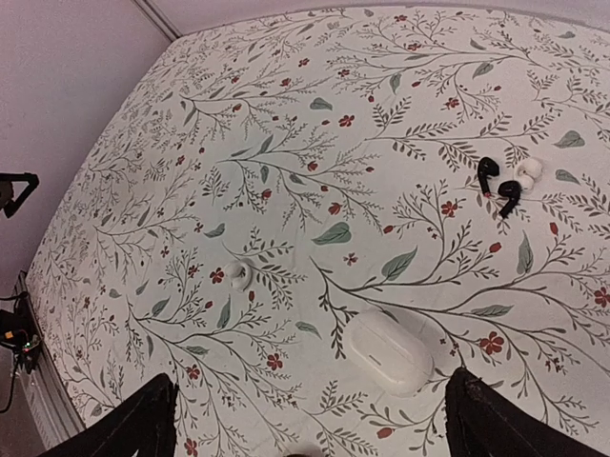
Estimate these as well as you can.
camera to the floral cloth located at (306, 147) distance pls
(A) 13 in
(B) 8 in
(A)
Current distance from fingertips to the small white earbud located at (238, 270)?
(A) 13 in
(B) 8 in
(B)
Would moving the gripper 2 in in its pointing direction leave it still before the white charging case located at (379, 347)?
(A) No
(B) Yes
(B)
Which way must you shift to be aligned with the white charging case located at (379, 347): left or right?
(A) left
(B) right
(B)
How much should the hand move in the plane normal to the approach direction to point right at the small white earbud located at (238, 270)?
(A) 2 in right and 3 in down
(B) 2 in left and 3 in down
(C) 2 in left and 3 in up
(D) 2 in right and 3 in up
(B)
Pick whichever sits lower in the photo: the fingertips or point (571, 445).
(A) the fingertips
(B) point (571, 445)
(B)
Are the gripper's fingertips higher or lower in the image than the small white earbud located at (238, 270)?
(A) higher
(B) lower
(B)
